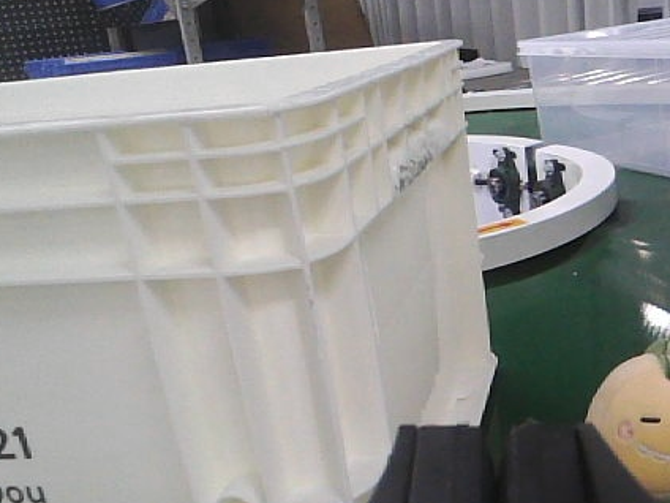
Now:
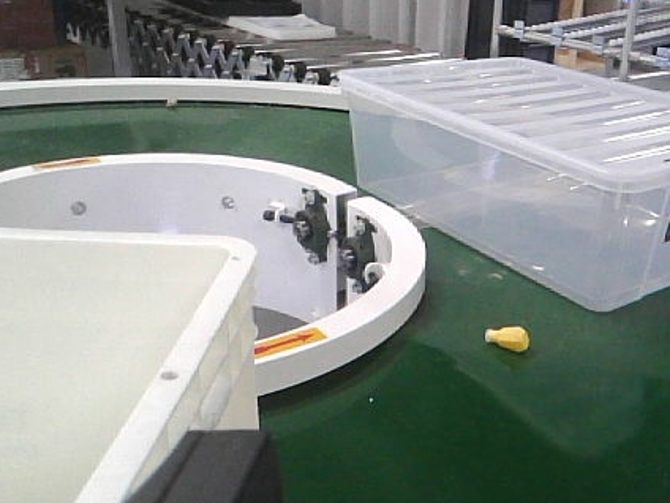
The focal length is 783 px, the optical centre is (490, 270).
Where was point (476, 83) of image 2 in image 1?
[652, 33]
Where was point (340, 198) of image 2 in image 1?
[529, 149]
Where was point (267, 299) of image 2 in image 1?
hidden
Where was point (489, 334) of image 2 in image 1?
out of view
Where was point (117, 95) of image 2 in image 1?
hidden
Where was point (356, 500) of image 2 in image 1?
[568, 333]
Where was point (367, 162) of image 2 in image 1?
[551, 123]
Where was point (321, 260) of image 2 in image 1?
[515, 216]
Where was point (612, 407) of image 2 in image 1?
out of view
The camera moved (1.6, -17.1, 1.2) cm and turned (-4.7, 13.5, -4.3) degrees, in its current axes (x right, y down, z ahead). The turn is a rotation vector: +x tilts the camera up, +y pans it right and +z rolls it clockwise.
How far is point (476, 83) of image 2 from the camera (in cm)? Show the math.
Match in image 1: (652, 33)
Lens distortion: small
Without the rotation = (652, 33) rotated by (4.7, -13.5, 4.3) degrees = (487, -27)
Disparity in y = -27 - 83 = -110 px
Pixels from centre = -27 - 270 = -297 px
Depth = (focal length · move down - pixels from centre · move ahead) / disparity = (783 · (-17.1) - (-297) · 1.2) / (-110) = (-13389.3 - (-356.4)) / (-110) = -13032.9 / (-110) = 118.5 cm
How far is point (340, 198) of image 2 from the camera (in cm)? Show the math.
Match in image 1: (529, 149)
Lens distortion: small
Without the rotation = (529, 149) rotated by (4.7, -13.5, 4.3) degrees = (354, 76)
Disparity in y = 76 - 198 = -122 px
Pixels from centre = 76 - 270 = -194 px
Depth = (focal length · move down - pixels from centre · move ahead) / disparity = (783 · (-17.1) - (-194) · 1.2) / (-122) = (-13389.3 - (-232.8)) / (-122) = -13156.5 / (-122) = 107.8 cm
